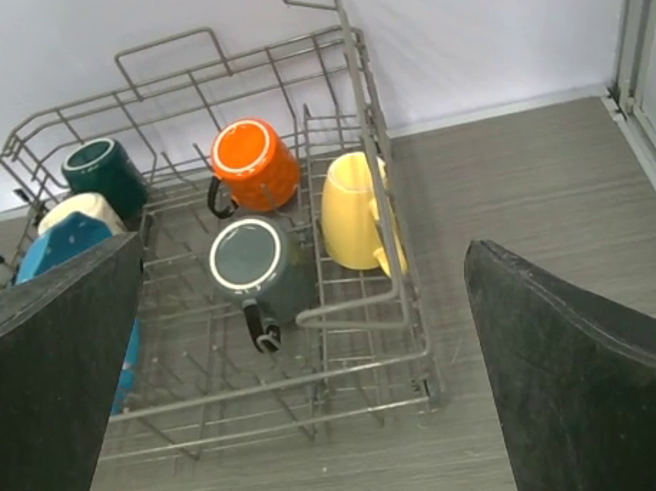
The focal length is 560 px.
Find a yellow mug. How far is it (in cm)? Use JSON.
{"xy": [353, 214], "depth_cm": 52.5}
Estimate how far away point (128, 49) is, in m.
0.71
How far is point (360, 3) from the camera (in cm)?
66.2
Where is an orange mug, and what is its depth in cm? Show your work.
Pixel: (254, 163)
Endpoints: (214, 172), (294, 158)
Size in pixels = √((294 − 214)² + (172 − 158)²) = 81 px
Real size ≈ 9.9 cm
Distance = focal length × real size / size in pixels = 560 × 9.9 / 81 = 68.4 cm
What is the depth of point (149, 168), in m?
0.85
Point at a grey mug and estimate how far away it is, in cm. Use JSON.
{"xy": [248, 261], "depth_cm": 51.7}
